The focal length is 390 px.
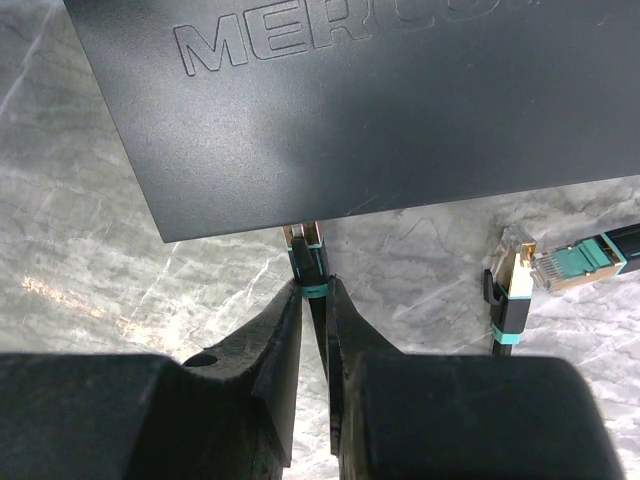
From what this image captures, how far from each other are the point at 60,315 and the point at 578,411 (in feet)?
0.650

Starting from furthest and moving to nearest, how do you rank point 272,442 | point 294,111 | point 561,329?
point 561,329
point 294,111
point 272,442

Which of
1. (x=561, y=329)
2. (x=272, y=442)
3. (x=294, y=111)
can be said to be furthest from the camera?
(x=561, y=329)

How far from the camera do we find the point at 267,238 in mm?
146

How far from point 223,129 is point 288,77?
2.2cm

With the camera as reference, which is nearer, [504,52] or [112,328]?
[504,52]

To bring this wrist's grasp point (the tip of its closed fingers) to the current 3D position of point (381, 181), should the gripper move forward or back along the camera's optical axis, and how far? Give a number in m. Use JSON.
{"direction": "back", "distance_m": 0.042}

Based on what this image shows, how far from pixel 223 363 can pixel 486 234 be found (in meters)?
0.103

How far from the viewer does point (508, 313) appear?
13.8 centimetres

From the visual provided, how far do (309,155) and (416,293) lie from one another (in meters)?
0.074

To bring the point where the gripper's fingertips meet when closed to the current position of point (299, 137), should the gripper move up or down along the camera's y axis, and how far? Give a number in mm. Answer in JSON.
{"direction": "up", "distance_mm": 45}

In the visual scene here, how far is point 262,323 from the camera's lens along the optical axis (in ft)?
0.319

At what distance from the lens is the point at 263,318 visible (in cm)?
10.2

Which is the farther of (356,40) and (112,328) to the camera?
(112,328)

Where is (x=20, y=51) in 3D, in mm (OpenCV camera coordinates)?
(-97, -59, 123)

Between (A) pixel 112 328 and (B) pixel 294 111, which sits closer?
(B) pixel 294 111

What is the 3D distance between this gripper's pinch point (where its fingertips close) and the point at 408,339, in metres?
0.047

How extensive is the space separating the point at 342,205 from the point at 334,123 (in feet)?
0.074

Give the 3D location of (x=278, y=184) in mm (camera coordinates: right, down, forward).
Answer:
(-14, -15, 109)

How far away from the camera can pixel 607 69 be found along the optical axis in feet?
0.289

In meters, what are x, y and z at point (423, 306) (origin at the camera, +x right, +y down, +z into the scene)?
(0.037, 0.027, 0.154)

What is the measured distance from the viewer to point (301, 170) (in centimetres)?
10.7

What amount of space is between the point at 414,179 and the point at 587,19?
0.050 meters

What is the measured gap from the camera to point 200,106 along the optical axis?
0.329 ft

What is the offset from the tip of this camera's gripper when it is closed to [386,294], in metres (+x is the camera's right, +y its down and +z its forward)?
(0.028, 0.003, 0.003)

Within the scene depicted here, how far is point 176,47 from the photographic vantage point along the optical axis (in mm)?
94

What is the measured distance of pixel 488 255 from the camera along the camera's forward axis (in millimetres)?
142
